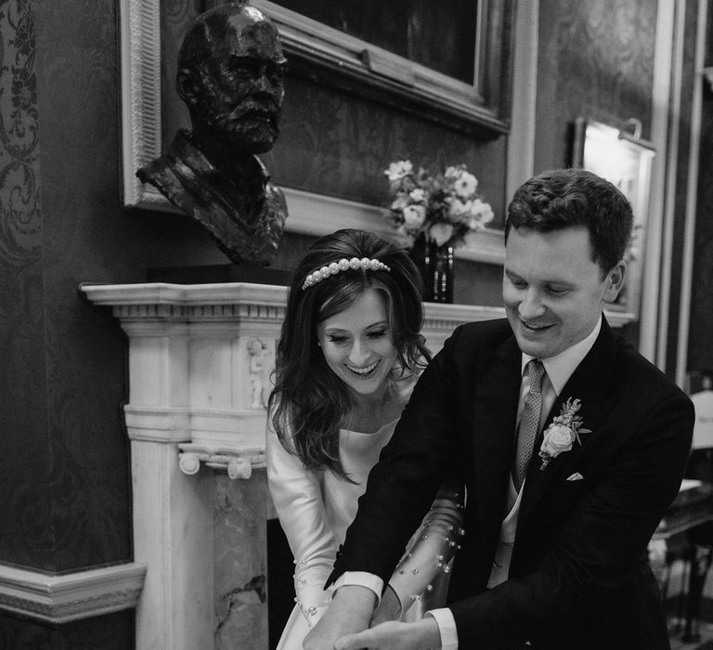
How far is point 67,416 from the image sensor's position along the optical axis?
2.42 m

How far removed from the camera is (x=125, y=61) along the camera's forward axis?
2.53 metres

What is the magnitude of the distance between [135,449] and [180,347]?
363mm

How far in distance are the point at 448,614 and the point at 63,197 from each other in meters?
1.70

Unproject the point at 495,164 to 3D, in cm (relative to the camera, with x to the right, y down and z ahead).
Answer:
(75, -86, 437)

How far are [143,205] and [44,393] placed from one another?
2.11 feet

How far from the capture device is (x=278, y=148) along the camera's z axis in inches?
124

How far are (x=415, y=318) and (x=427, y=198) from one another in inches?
61.4

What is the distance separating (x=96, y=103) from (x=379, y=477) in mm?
1598

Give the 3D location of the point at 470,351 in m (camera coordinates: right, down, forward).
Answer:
(0.22, 0.05, 1.57)

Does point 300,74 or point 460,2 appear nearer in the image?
point 300,74

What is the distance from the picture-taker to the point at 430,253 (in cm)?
337

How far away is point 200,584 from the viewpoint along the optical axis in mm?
2574

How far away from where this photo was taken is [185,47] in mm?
2414

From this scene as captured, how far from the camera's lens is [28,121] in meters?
2.37

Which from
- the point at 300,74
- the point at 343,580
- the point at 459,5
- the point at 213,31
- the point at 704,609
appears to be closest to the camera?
the point at 343,580

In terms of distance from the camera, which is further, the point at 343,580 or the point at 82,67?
the point at 82,67

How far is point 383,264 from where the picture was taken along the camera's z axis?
1796mm

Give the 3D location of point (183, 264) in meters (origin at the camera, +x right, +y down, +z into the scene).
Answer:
(-0.59, -0.21, 2.76)

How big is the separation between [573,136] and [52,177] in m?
3.35

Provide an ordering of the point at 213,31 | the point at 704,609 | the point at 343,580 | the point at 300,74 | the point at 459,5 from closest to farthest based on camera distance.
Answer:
the point at 343,580 < the point at 213,31 < the point at 300,74 < the point at 459,5 < the point at 704,609

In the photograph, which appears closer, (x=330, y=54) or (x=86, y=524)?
(x=86, y=524)

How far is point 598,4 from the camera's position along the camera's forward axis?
199 inches
